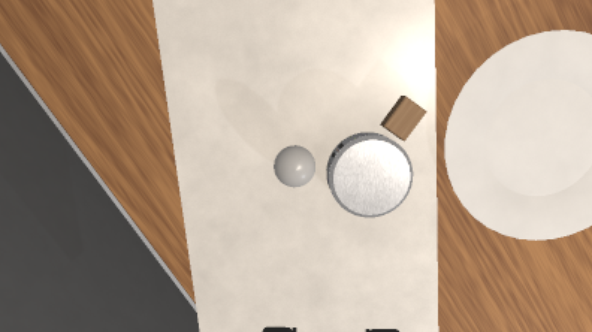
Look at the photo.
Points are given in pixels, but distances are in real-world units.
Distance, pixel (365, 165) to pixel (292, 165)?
0.07 m
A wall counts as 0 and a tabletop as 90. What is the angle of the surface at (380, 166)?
90°
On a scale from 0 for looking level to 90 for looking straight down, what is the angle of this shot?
79°
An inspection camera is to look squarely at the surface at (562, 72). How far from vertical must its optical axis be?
19°
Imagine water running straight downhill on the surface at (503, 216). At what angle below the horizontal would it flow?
10°
